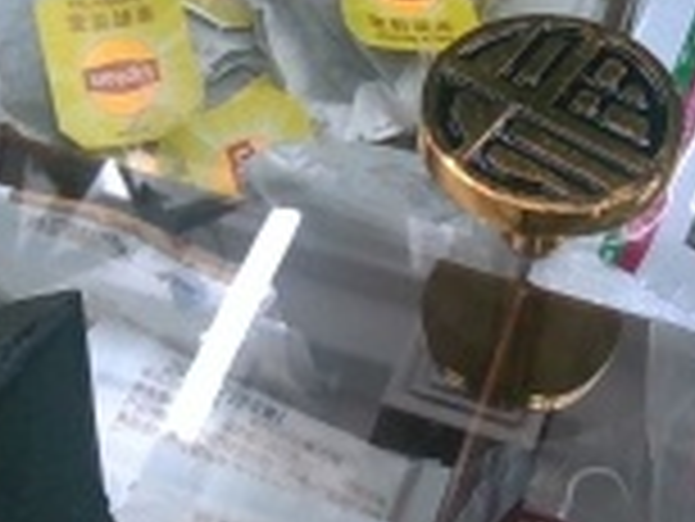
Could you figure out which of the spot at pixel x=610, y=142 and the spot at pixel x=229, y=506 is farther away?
the spot at pixel x=229, y=506
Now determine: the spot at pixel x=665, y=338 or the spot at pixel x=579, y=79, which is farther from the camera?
the spot at pixel x=665, y=338
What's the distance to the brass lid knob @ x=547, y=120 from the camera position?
about 12 centimeters
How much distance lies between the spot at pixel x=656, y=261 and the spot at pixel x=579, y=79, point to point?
about 5 centimeters
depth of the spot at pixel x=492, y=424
about 15 centimeters
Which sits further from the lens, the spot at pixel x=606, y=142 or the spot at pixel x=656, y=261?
the spot at pixel x=656, y=261
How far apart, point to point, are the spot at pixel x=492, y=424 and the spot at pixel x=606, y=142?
about 5 centimeters
